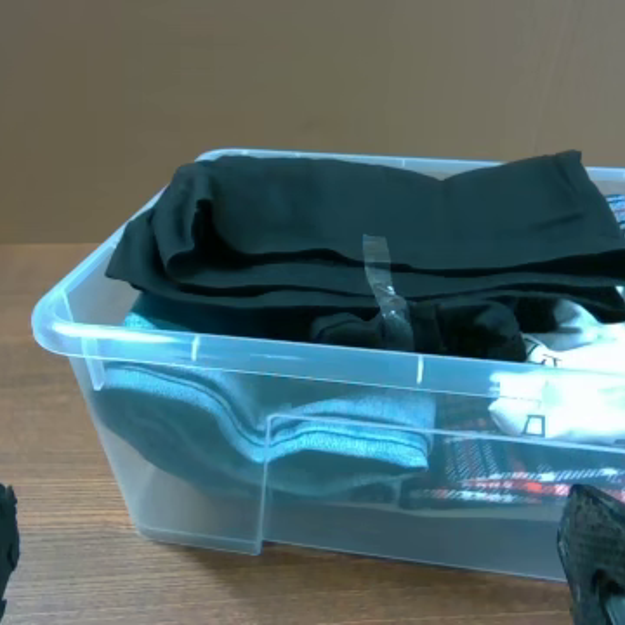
### right shift needed to reach the container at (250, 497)? True or false?
False

### Give the depth of the container relative to the camera.
It's roughly 25.7 centimetres from the lens.

### Along the approach vector, what's the offset from the TCP to the black garment at (502, 233)?
Approx. 20.5 centimetres.

### gripper axis vs the black garment at (502, 233): inside 5 centimetres? True or false?
False

